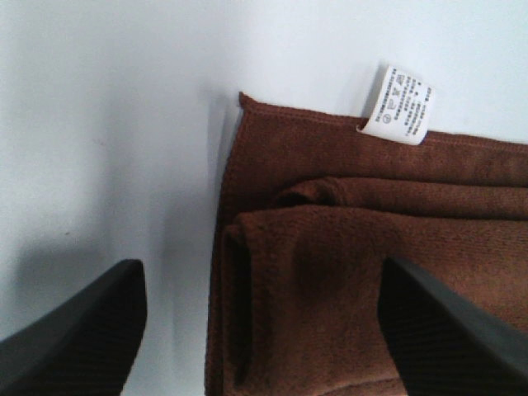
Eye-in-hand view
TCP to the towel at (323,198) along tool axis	4.0 cm
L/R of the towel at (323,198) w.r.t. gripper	Right
